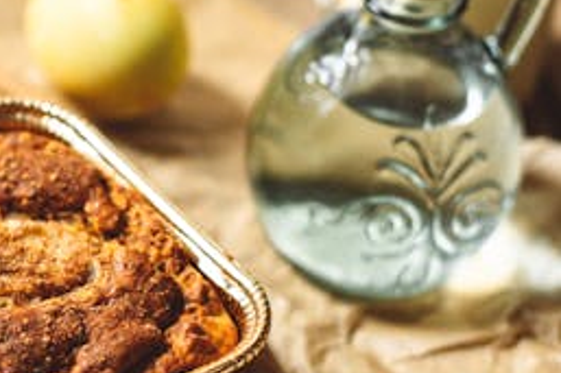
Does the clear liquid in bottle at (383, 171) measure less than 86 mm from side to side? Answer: Yes.
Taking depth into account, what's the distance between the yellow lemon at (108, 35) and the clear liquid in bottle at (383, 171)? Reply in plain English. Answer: Somewhere around 101 mm.
